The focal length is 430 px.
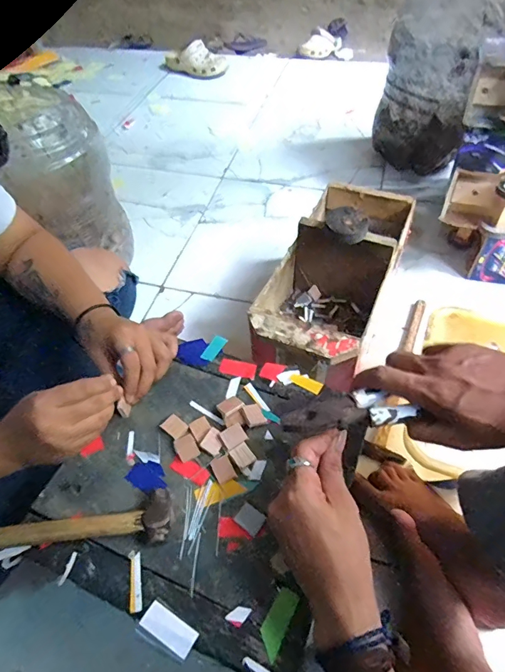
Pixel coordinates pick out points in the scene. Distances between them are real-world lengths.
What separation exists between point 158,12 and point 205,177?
181.0 centimetres

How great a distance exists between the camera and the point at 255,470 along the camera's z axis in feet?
1.41

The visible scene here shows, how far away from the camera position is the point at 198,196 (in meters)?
1.06

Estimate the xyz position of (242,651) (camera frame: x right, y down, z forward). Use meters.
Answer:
(-0.008, 0.248, 0.339)

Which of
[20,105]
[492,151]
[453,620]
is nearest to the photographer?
[453,620]

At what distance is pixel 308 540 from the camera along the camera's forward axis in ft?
1.07

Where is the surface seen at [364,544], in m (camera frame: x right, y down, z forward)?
(0.088, 0.164, 0.338)

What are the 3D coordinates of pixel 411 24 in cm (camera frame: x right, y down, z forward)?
(37.0, -72.4, 100.4)

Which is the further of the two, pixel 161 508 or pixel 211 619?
pixel 161 508

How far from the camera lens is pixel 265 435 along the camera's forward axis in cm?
45.1

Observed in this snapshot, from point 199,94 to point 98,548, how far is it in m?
1.36

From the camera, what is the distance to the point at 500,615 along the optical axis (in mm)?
473

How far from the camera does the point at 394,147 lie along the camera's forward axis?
3.415ft

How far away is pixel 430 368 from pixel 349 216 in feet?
1.12

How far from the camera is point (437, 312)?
64.7cm

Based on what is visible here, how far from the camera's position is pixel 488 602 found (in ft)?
1.57

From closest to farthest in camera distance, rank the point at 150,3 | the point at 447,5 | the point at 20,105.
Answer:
1. the point at 20,105
2. the point at 447,5
3. the point at 150,3

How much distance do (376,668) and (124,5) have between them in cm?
283.5

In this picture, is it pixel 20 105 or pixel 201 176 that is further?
pixel 201 176

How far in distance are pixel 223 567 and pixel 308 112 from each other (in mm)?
1280

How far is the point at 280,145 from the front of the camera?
115.8 cm

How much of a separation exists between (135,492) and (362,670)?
24.0 centimetres

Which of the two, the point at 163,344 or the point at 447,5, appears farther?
the point at 447,5
